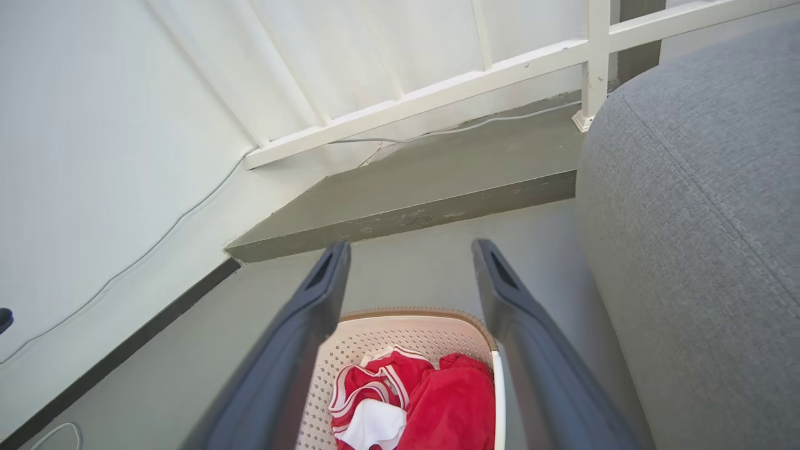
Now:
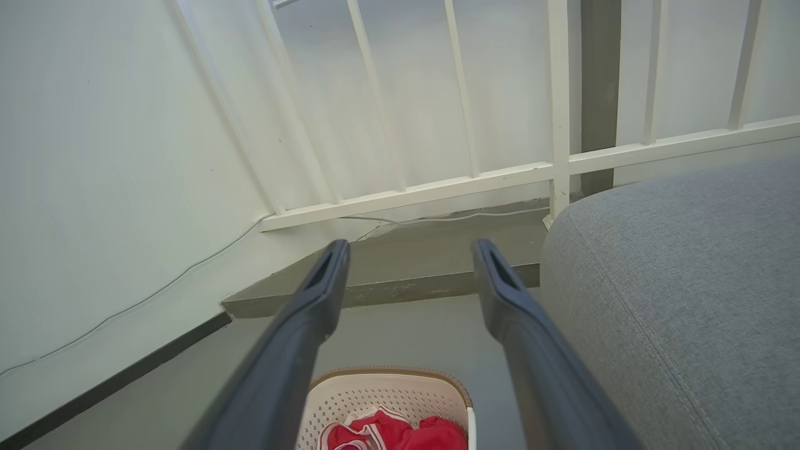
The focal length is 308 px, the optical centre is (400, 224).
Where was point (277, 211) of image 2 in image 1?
[261, 143]
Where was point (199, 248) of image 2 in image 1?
[185, 196]
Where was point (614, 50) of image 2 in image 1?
out of view
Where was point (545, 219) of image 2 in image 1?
[575, 116]
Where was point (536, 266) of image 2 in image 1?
[569, 174]
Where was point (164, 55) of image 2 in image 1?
out of view
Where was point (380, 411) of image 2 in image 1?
[396, 352]
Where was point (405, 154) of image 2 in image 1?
[400, 54]
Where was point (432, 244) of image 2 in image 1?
[441, 162]
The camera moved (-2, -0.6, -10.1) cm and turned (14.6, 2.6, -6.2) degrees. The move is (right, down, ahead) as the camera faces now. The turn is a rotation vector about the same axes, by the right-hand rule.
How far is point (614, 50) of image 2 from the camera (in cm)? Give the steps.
Same point in image 1: out of view, so can't triangulate
Depth by eye ≈ 74.1 cm
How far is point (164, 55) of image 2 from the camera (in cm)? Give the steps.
Same point in image 1: out of view, so can't triangulate
Depth by eye ≈ 70.7 cm
